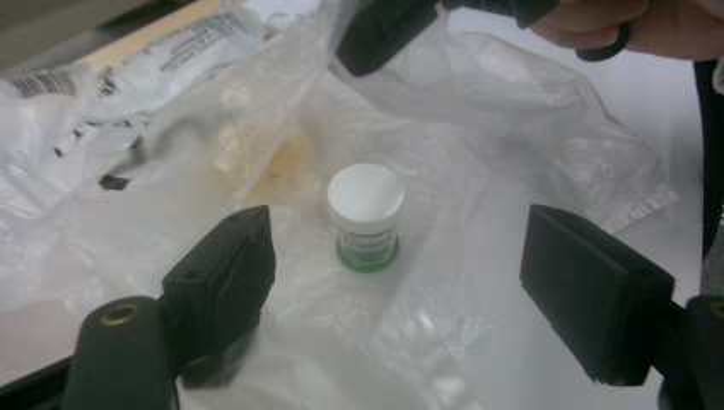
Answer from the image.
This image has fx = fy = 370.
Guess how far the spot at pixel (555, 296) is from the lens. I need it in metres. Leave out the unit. 0.09
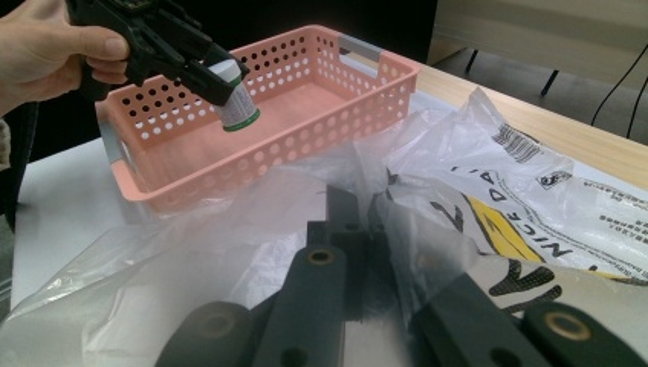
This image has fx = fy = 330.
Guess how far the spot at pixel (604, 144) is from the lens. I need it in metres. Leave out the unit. 0.37
